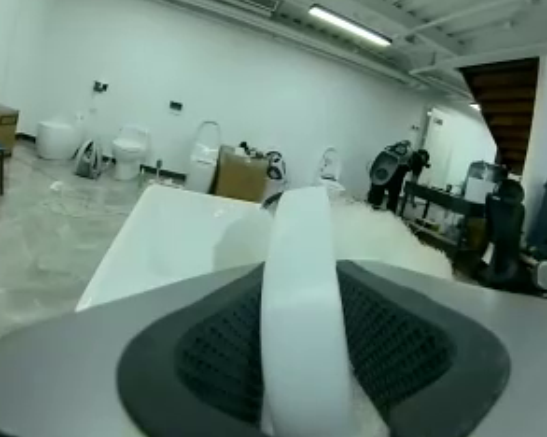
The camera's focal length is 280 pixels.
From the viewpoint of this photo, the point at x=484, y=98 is eleven feet away.
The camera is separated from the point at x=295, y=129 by fourteen feet.
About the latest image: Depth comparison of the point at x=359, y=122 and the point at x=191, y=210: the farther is the point at x=359, y=122.
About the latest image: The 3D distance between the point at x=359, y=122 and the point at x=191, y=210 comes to twelve feet.
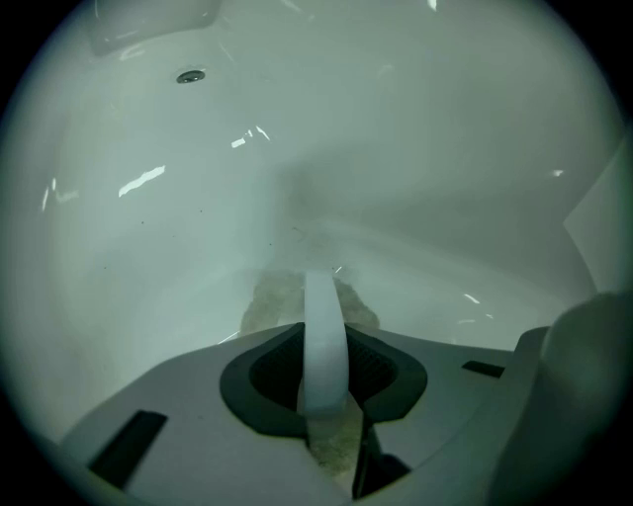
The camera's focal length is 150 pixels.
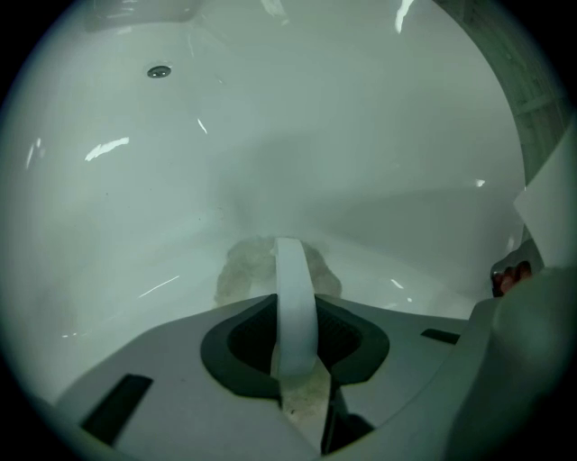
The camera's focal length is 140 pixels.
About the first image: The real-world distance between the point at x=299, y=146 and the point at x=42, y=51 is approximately thirteen feet.
